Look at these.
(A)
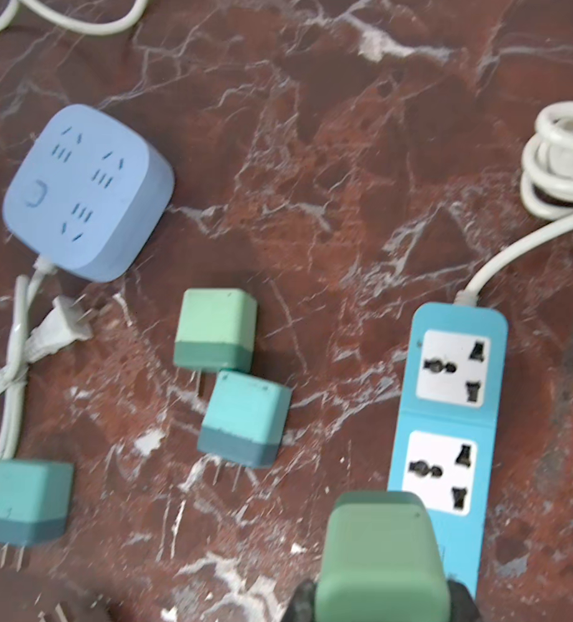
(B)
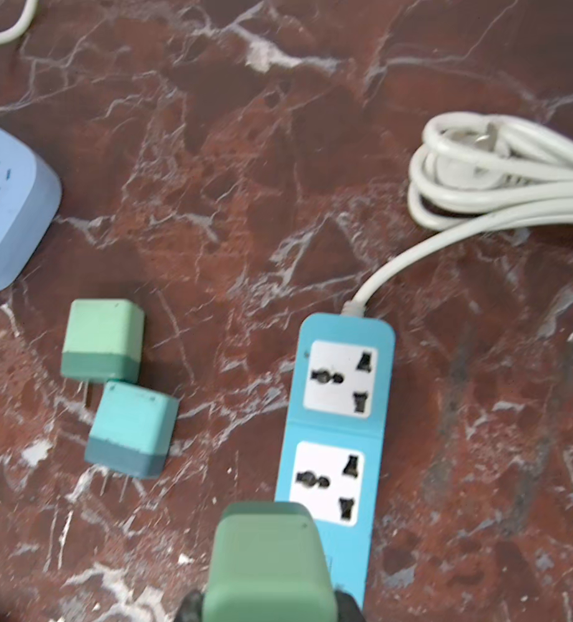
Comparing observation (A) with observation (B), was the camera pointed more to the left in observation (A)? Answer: yes
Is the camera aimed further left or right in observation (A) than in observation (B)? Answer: left
